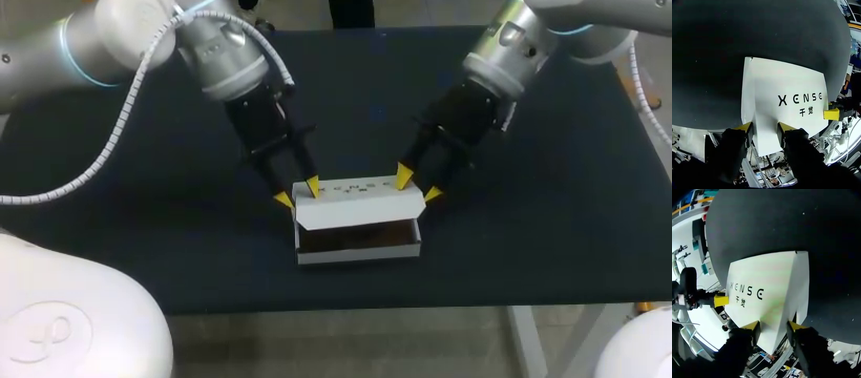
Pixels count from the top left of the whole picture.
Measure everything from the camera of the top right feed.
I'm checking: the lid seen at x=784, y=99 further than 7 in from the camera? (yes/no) no
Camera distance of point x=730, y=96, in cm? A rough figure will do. 16 cm
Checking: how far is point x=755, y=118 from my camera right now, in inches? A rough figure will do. 4 in
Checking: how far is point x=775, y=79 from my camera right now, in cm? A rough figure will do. 11 cm
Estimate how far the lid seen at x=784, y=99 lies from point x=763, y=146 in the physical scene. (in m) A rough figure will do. 0.07 m
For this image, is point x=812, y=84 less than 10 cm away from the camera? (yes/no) no
